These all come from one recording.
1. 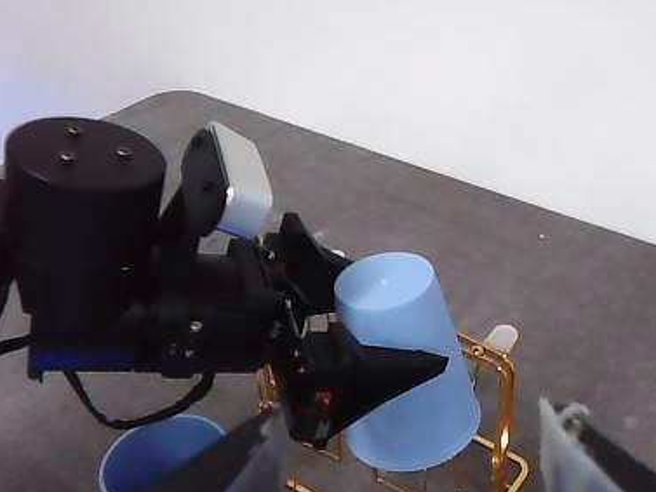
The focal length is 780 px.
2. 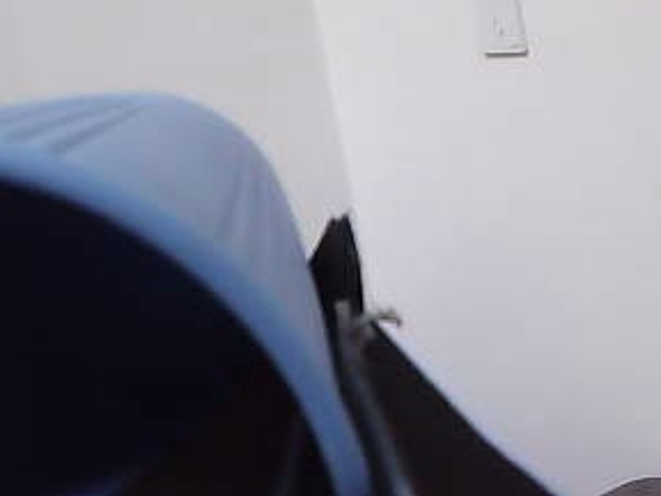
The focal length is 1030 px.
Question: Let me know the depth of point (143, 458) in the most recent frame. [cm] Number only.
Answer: 19.4

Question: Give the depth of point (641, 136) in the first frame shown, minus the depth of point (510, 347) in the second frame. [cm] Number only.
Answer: -44.9

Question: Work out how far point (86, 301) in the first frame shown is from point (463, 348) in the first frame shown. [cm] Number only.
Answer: 24.8

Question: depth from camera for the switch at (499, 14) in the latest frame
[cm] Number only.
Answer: 110.1

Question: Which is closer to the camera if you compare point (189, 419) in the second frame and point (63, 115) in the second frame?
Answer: point (63, 115) in the second frame

